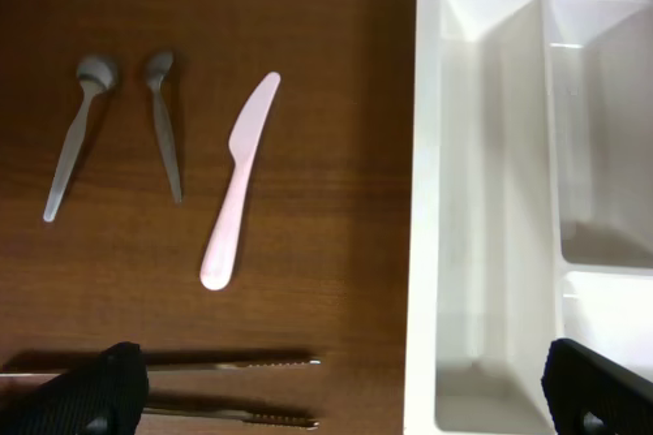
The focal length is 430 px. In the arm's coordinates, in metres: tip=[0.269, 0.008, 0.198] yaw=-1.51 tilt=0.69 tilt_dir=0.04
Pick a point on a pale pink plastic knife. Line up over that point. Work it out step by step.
Pale pink plastic knife: pixel (218, 265)
Spot straight below the gripper: (339, 332)
Offset right in the image ≈ -0.086 m
Offset up in the image ≈ 0.045 m
Image right, in the arm's axes = (cos(yaw), sin(yaw)) = (cos(-1.51), sin(-1.51)) = (0.061, -0.998)
Image up, in the arm's axes = (-sin(yaw), cos(yaw)) = (0.998, 0.061)
Move = offset right × image right + offset up × image up = -0.086 × (0.061, -0.998) + 0.045 × (0.998, 0.061) = (0.040, 0.089) m
New position = tip + move = (0.269, 0.008) + (0.040, 0.089) = (0.309, 0.097) m
Distance to move = √(0.040² + 0.089²) = 0.098 m
Lined up already (within 0.02 m)? 0.098 ≥ 0.02, so no
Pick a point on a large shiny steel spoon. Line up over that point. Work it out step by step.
Large shiny steel spoon: pixel (95, 68)
Spot straight below the gripper: (339, 332)
Offset right in the image ≈ -0.194 m
Offset up in the image ≈ 0.195 m
Image right, in the arm's axes = (cos(yaw), sin(yaw)) = (cos(-1.51), sin(-1.51)) = (0.061, -0.998)
Image up, in the arm's axes = (-sin(yaw), cos(yaw)) = (0.998, 0.061)
Move = offset right × image right + offset up × image up = -0.194 × (0.061, -0.998) + 0.195 × (0.998, 0.061) = (0.183, 0.206) m
New position = tip + move = (0.269, 0.008) + (0.183, 0.206) = (0.452, 0.214) m
Distance to move = √(0.183² + 0.206²) = 0.276 m
Lined up already (within 0.02 m)? 0.276 ≥ 0.02, so no
